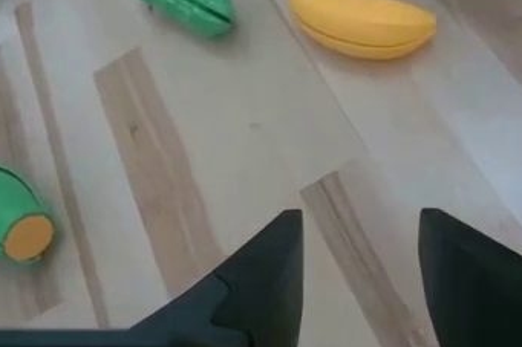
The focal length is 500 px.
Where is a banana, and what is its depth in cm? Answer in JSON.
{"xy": [366, 25], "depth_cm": 27.1}
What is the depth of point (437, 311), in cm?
9.3
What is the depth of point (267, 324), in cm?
6.5
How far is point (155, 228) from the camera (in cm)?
29.0
